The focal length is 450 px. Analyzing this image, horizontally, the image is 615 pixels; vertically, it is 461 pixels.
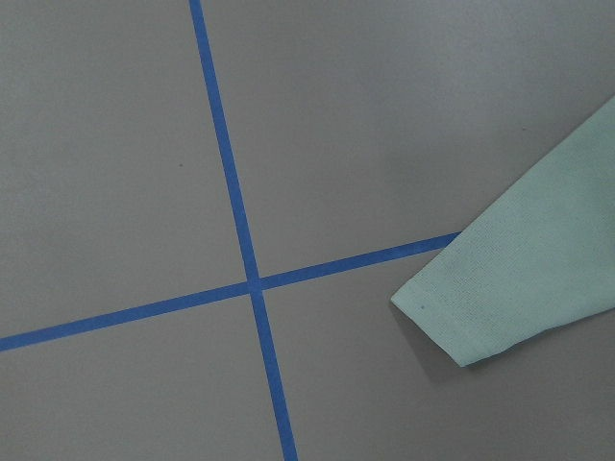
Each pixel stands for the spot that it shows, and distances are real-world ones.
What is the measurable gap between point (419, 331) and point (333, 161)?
155 millimetres

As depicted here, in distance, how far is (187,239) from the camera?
1.183 feet

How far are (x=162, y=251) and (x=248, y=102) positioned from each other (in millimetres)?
145

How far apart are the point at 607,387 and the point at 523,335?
8.1cm

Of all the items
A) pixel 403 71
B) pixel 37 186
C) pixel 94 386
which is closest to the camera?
pixel 94 386

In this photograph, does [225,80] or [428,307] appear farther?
[225,80]

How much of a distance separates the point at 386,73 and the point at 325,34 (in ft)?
0.215

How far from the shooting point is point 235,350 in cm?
34.6

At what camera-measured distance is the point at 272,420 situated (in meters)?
0.337

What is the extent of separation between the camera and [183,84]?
0.385 m

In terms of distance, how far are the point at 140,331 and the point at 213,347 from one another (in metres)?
0.058

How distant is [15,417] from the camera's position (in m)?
0.332

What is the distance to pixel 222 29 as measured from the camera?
39.6cm

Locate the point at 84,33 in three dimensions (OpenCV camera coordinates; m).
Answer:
(-0.197, -0.176, 0.391)

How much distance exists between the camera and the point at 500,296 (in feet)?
1.161

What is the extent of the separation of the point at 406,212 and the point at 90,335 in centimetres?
26.9

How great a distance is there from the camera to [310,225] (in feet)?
1.202

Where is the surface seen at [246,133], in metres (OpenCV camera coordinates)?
(-0.052, -0.085, 0.379)

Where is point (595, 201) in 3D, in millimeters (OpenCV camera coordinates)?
(243, -27, 377)

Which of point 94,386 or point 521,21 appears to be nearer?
point 94,386

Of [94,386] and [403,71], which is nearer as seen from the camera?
[94,386]

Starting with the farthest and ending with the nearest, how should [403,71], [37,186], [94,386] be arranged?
[403,71] → [37,186] → [94,386]

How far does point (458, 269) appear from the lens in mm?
359
